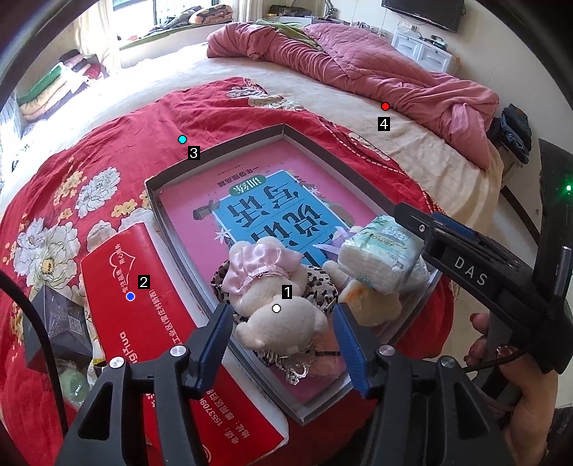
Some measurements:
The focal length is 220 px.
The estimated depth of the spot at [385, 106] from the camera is 48 centimeters.
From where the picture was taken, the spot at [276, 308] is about 13 centimeters away.
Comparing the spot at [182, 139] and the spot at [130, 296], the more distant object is the spot at [182, 139].
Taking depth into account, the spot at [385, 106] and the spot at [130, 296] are 69 centimeters apart.
